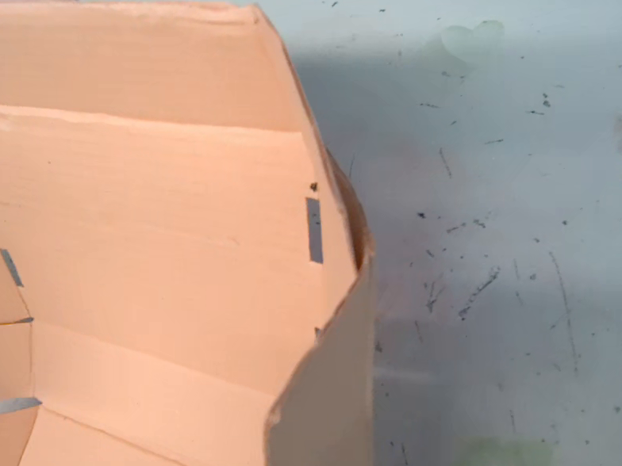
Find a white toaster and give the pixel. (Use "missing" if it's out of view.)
missing
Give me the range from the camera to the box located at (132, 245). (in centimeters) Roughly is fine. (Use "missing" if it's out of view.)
It's about 19 cm away.
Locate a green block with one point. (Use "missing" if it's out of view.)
missing
